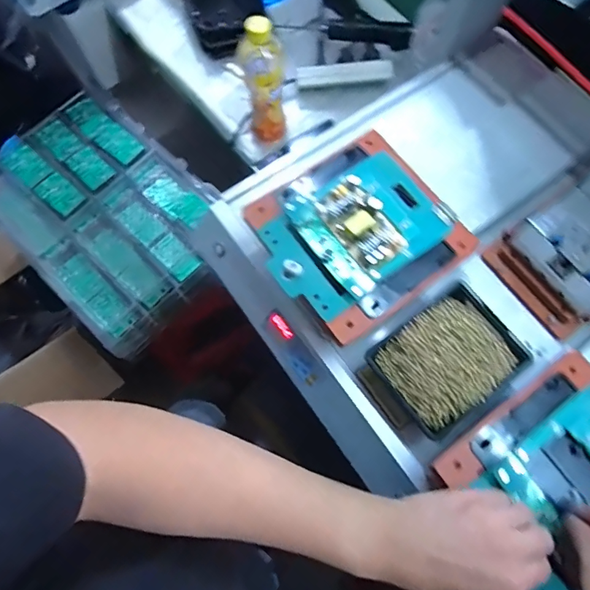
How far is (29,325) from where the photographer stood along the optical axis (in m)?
1.318

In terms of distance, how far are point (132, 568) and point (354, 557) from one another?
0.168 m

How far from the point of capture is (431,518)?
14.40 inches

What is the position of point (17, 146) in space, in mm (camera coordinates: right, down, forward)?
(-616, -330, 1010)

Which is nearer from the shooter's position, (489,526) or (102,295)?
(489,526)

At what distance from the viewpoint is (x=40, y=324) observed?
4.340 feet

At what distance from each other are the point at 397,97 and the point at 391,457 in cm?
48.6

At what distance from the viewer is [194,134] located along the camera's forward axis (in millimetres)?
1167

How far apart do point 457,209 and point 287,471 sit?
1.268 ft

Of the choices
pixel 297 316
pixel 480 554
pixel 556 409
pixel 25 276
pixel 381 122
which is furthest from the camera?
pixel 25 276

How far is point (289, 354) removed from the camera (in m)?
0.565

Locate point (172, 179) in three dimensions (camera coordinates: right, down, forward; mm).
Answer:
(-266, -251, 988)

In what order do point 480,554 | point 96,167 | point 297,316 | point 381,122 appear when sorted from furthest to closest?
1. point 96,167
2. point 381,122
3. point 297,316
4. point 480,554

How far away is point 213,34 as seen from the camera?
842mm

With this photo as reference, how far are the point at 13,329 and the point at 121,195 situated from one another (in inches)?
25.06

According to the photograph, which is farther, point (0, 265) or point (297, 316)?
point (0, 265)

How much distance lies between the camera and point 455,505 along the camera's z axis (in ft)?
1.221

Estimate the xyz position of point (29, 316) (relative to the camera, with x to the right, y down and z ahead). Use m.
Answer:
(-0.766, 0.063, 1.311)

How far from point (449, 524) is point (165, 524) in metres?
0.220

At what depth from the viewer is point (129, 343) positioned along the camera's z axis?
912mm

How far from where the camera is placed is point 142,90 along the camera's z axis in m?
1.214

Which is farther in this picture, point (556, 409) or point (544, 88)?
point (544, 88)

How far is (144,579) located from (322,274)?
317 millimetres
